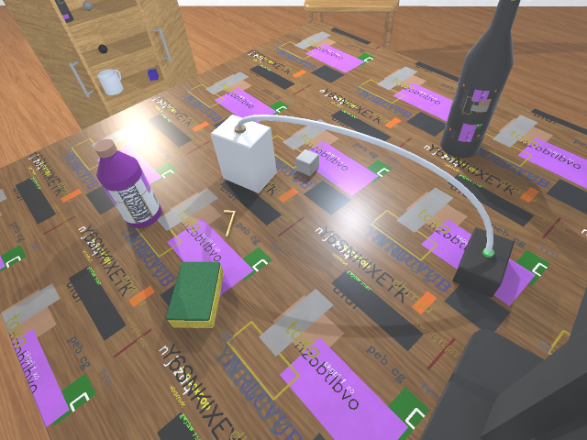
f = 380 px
distance from the block at (307, 162) to the bottle at (127, 185) (mm): 325
the block at (307, 162) camera distance (mm): 732
the sponge at (195, 295) range from camera (mm): 564
the spot at (475, 123) distance from viewpoint (mm): 695
d(the spot at (492, 201), the sponge at (195, 295)) (mm): 539
closer to camera (the spot at (311, 156) vs the bottle at (127, 185)): bottle at (127, 185)
lens-to-spot at (475, 382) distance (mm): 482
depth to the spot at (197, 306) (mm): 552
